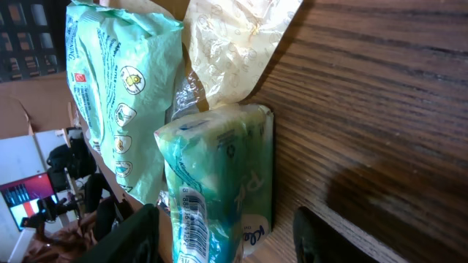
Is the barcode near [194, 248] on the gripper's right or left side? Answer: left
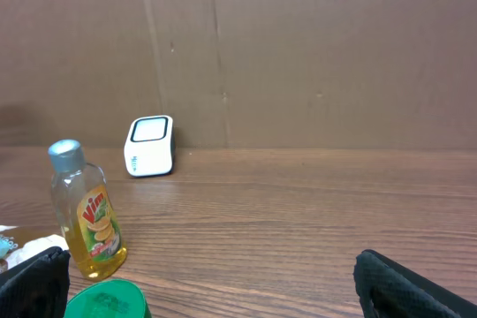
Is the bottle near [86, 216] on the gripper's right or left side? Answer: left
